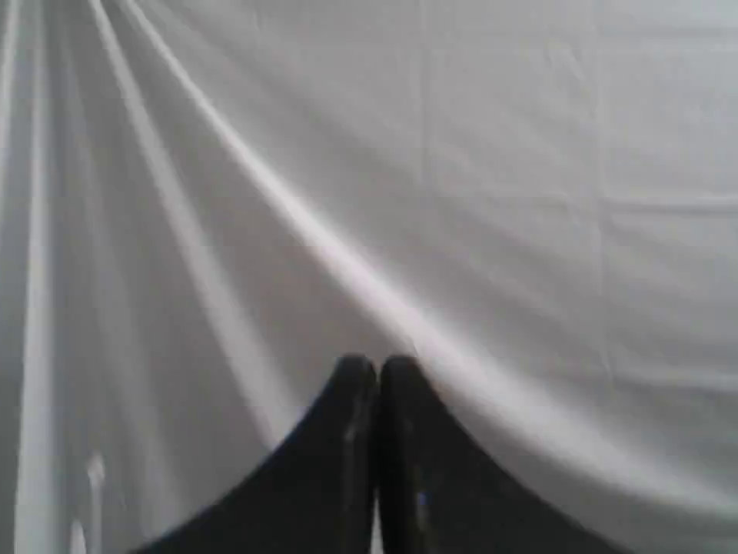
farther from camera (pixel <565, 532> vs pixel <493, 107>):
pixel <493, 107>
pixel <147, 525> distance to camera:
122 centimeters
estimated 3D distance, pixel <147, 525> to pixel <493, 107>:
95 centimeters
